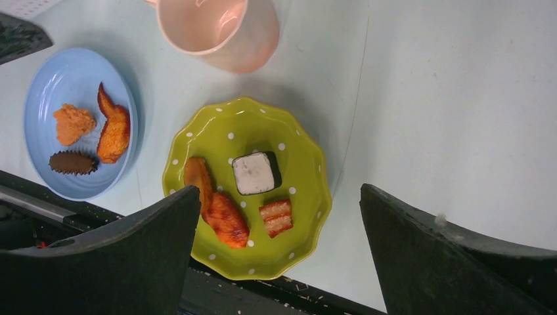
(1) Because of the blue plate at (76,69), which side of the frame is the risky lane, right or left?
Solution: Left.
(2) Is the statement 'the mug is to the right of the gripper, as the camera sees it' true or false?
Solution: False.
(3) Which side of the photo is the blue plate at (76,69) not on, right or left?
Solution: Right.
